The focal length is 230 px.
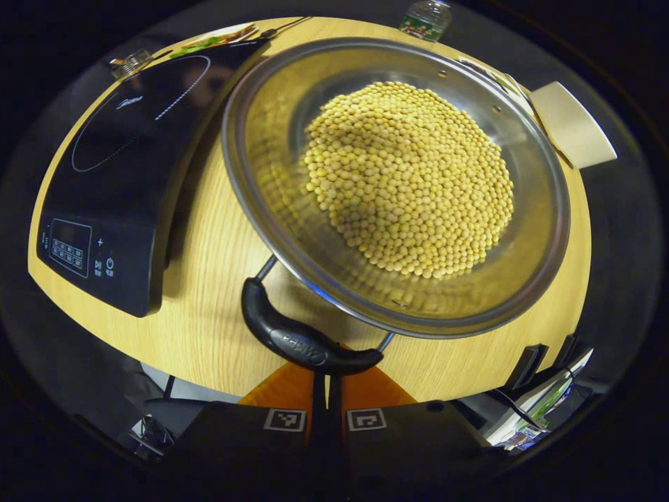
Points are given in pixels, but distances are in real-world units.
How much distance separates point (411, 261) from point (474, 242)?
6.1 cm

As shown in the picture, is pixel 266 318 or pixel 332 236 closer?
pixel 266 318

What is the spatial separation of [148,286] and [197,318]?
0.180ft

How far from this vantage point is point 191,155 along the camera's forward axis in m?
0.11

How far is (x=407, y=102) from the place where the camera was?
5.90 inches

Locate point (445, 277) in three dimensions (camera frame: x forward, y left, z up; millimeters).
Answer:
(145, -81, -21)

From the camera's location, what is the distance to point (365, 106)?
0.14 metres

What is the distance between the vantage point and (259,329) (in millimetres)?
88

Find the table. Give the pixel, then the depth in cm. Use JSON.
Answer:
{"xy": [213, 279], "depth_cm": 13.0}

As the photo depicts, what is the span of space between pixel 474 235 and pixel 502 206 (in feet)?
0.17

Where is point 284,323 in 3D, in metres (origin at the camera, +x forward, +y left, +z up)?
(0.091, 0.022, -0.037)

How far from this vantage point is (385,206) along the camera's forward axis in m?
0.14

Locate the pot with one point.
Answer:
(269, 181)

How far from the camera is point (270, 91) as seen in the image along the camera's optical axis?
99 mm

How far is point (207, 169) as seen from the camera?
13.1cm

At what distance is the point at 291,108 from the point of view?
0.12 m

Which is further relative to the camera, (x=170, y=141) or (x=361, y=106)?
(x=361, y=106)

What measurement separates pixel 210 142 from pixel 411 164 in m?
0.15
